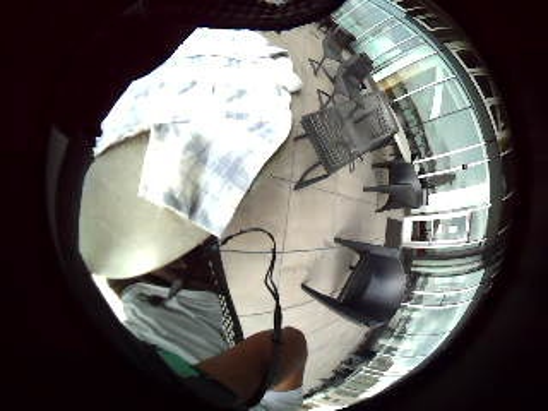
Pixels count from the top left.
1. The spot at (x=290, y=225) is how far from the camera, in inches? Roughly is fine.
37 inches
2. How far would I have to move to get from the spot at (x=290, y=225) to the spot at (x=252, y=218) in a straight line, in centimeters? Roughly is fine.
29 centimeters
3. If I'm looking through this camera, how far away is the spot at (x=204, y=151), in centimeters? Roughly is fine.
16 centimeters
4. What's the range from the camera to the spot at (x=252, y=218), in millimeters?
827 millimeters
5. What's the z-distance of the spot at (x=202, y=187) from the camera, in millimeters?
153 millimeters
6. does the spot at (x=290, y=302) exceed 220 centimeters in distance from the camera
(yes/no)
No
